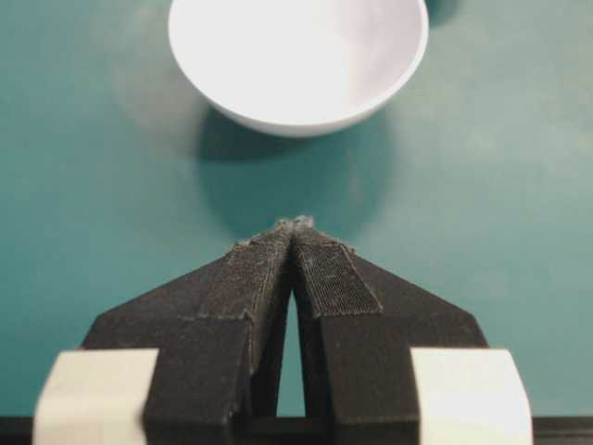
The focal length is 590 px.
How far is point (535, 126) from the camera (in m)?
0.343
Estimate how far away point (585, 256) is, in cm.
29.5
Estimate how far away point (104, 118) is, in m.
0.345
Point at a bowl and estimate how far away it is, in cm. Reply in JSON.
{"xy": [287, 67], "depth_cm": 35.6}
